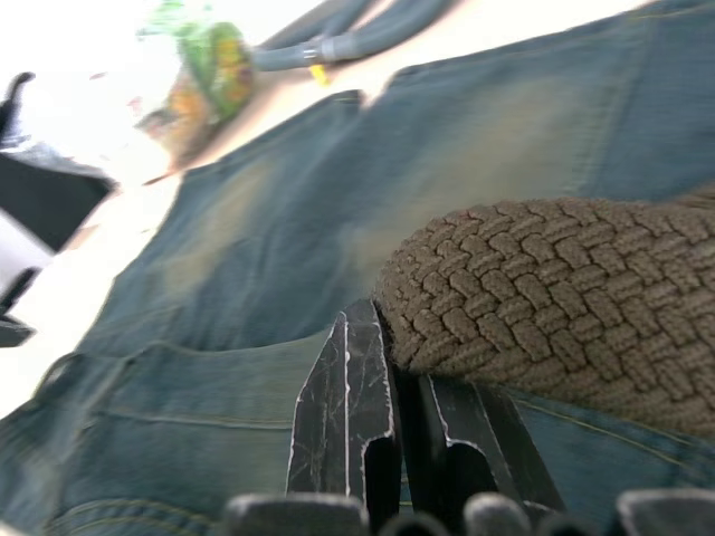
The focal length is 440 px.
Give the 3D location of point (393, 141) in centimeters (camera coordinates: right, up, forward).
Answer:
(2.4, 8.0, 28.2)

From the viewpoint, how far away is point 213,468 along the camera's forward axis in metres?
0.181

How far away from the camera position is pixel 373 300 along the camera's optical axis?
0.084 metres

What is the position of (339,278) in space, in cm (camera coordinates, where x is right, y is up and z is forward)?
(-0.9, -0.6, 22.4)

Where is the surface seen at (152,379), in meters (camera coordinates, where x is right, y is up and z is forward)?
(-0.121, -0.067, 0.261)

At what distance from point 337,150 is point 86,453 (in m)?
0.242

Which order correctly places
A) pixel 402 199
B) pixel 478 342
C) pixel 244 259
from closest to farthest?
1. pixel 478 342
2. pixel 402 199
3. pixel 244 259

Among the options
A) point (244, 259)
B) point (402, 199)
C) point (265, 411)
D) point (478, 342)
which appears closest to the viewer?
point (478, 342)

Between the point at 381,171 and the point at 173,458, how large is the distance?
187mm

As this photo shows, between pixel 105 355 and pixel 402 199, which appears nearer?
pixel 402 199

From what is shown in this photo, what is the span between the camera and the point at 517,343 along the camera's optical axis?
6.0cm

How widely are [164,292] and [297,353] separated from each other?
0.207 meters

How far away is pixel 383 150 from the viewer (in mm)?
282

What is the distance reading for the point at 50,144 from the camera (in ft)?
2.197

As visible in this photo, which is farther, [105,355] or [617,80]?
[105,355]

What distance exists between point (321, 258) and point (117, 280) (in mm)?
324

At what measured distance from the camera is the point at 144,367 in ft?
0.916

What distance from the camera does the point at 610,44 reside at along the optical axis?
21.4 centimetres

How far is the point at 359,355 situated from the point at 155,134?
1.806ft

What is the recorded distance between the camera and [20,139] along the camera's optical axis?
2.255ft

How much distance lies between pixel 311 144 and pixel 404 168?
0.136 m

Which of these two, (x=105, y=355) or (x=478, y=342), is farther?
(x=105, y=355)

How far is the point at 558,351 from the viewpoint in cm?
5.9
